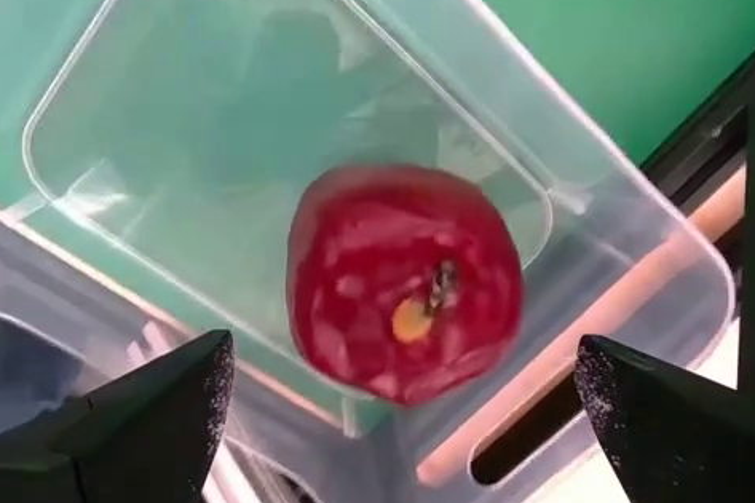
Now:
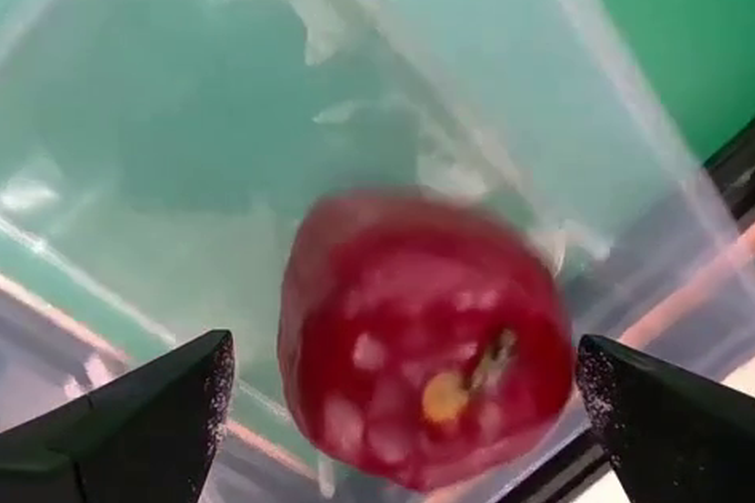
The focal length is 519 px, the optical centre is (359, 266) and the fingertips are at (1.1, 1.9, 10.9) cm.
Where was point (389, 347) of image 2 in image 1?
[365, 281]
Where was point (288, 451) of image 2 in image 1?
[316, 402]
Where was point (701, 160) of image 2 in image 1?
[676, 124]
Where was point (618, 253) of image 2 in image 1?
[600, 211]
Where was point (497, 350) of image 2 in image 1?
[440, 275]
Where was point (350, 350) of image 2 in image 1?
[334, 285]
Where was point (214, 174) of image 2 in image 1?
[254, 169]
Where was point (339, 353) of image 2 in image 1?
[326, 288]
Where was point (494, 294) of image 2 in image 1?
[447, 232]
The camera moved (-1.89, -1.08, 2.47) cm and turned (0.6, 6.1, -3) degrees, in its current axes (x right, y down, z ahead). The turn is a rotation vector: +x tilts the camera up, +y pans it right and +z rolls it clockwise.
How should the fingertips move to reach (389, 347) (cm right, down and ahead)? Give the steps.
In image 1: (365, 281)
Lens distortion: small
Without the rotation = (365, 281) rotated by (-0.6, -6.1, 3) degrees = (309, 285)
Disparity in x = 309 - 389 = -80 px
Pixels from centre = 309 - 359 = -50 px
Depth = (focal length * move right - pixels from centre * move ahead) / disparity = (519 * (-1.89) - (-50) * 2.47) / (-80) = (-980.91 - (-123.5)) / (-80) = -857.41 / (-80) = 10.7 cm
Right of the camera = (x - centre x) * depth / focal length = (389 - 359) * 10.7 / 519 = 0.6 cm
Down from the camera = (y - centre y) * depth / focal length = (347 - 266) * 10.7 / 519 = 1.7 cm
From the fingertips = (right, down, depth) - fingertips = (0.6, 1.7, 10.7) - (1.1, 1.9, 10.9) = (-0.5, -0.2, -0.2) cm
Between the fingers? yes
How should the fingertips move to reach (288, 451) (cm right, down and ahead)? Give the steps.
In image 1: (316, 402)
Lens distortion: small
Without the rotation = (316, 402) rotated by (-0.6, -6.1, 3) degrees = (252, 406)
Disparity in y = 406 - 451 = -45 px
Pixels from centre = 406 - 266 = 140 px
Depth = (focal length * move down - pixels from centre * move ahead) / disparity = (519 * (-1.08) - 140 * 2.47) / (-45) = (-560.52 - 345.8) / (-45) = -906.32 / (-45) = 20.1 cm
Right of the camera = (x - centre x) * depth / focal length = (288 - 359) * 20.1 / 519 = -2.7 cm
Down from the camera = (y - centre y) * depth / focal length = (451 - 266) * 20.1 / 519 = 7.2 cm
From the fingertips = (right, down, depth) - fingertips = (-2.7, 7.2, 20.1) - (1.1, 1.9, 10.9) = (-3.8, 5.3, 9.2) cm
Between the fingers? no
